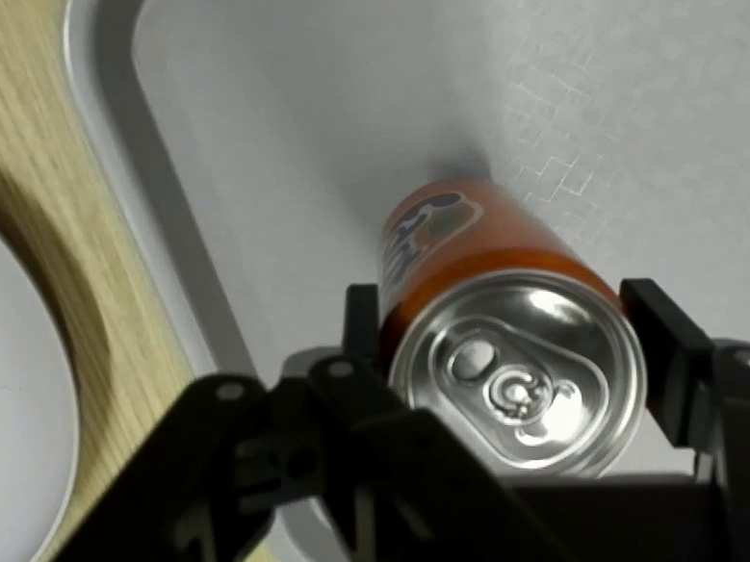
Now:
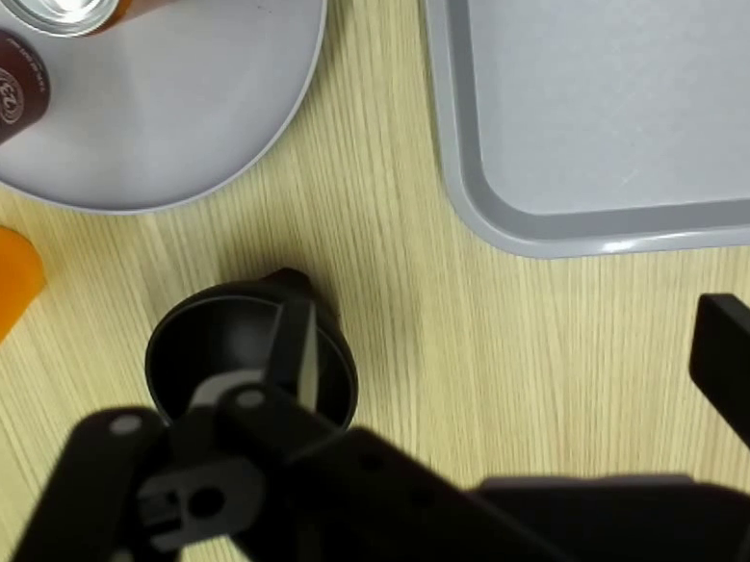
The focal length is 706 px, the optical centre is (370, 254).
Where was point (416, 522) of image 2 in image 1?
on the gripper
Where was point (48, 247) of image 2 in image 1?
out of view
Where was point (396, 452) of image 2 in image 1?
on the gripper
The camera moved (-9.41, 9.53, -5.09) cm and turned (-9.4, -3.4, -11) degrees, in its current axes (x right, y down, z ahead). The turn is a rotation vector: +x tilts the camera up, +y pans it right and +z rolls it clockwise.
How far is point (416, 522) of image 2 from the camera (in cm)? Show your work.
In image 1: it moves with the camera, so can't triangulate
Depth ≈ 8.3 cm
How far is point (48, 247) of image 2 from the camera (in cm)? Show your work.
In image 1: out of view, so can't triangulate
Depth ≈ 44.1 cm
